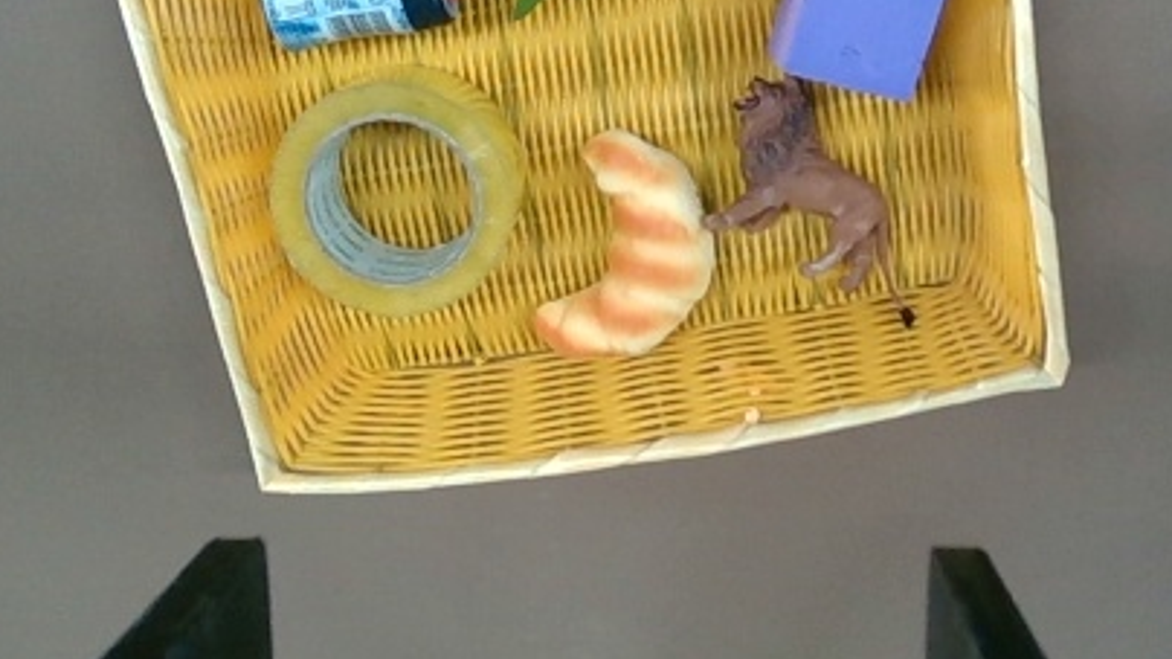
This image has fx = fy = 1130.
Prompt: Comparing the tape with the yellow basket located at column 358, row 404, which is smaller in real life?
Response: tape

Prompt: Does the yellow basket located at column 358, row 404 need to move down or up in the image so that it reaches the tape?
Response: up

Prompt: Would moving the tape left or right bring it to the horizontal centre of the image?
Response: right

